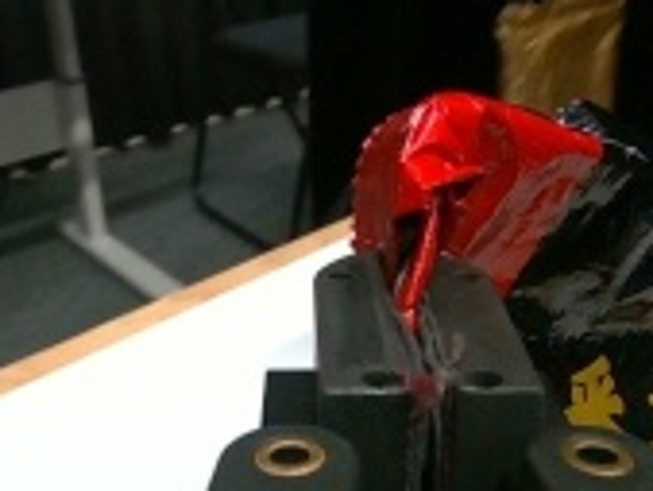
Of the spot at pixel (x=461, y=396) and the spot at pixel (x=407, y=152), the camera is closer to the spot at pixel (x=461, y=396).
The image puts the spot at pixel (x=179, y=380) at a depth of 18 in.
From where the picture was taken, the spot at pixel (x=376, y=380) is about 3 in away.
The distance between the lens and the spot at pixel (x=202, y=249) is 77 in.
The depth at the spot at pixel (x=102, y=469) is 15 in.
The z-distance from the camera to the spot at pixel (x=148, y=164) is 95 in.
